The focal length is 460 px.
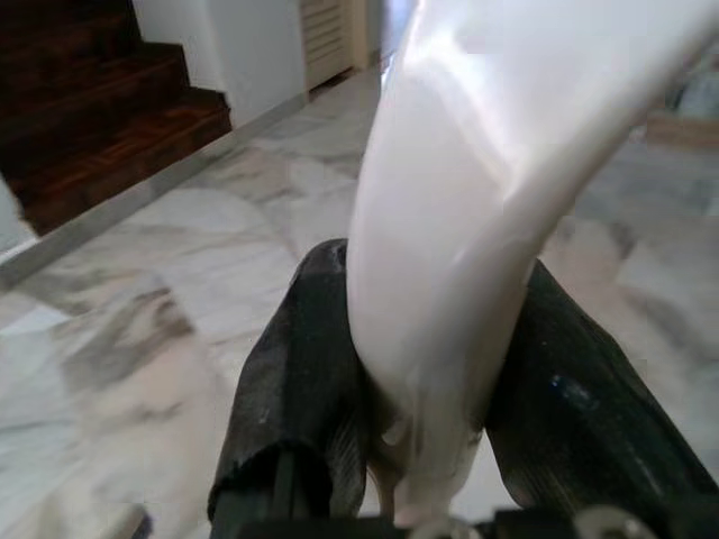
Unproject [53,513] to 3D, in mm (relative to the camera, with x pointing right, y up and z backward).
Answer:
(-569, -459, -854)

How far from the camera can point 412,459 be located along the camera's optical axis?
70 millimetres

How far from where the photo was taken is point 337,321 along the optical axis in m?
0.063

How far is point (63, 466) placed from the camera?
90.8 centimetres

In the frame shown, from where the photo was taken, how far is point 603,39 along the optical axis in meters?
0.062

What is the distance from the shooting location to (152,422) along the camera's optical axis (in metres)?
0.958

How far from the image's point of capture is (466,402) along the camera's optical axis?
0.063 m

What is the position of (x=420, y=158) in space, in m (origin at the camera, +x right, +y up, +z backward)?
(0.010, 0.018, -0.076)

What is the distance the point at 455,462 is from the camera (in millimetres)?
73

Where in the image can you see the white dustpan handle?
(472, 212)

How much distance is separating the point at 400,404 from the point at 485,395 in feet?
0.041

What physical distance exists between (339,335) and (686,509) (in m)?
0.060

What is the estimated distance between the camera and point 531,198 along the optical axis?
0.069 meters

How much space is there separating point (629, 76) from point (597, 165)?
0.013 meters
